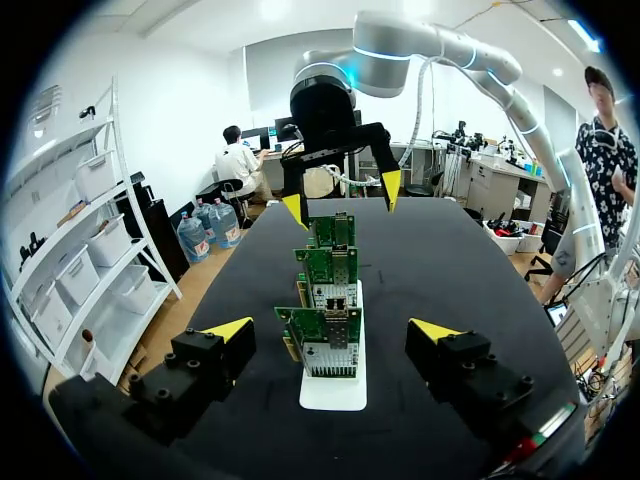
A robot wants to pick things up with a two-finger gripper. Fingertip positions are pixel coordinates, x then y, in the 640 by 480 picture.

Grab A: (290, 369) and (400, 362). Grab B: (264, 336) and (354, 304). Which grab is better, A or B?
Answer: B

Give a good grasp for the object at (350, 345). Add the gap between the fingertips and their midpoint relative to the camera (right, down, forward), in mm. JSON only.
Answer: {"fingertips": [[273, 331], [369, 324]], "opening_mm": 80, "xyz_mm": [-7, 69, 162]}

